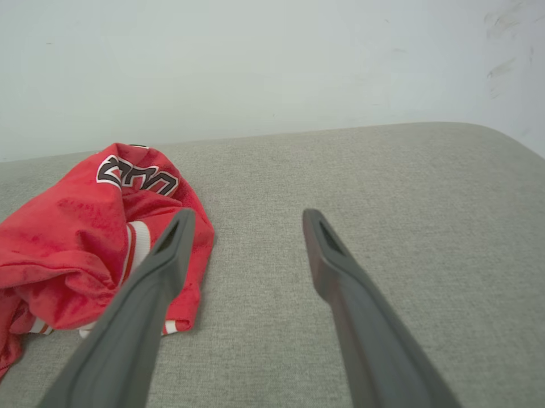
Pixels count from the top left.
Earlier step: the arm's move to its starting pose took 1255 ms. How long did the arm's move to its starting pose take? 1255 ms
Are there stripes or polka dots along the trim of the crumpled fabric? Stripes
How far from the camera would you say the spot at x=501, y=180 is? Use inches. 12.2
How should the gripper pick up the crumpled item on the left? Pinch a raised fold and lift
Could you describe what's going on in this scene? A crumpled red piece of clothing with black and white lettering lies on the left side of a grey surface. Two dark gripper fingers reach in from the bottom, and a pale, slightly scuffed wall stands behind. The rest of the surface is empty.
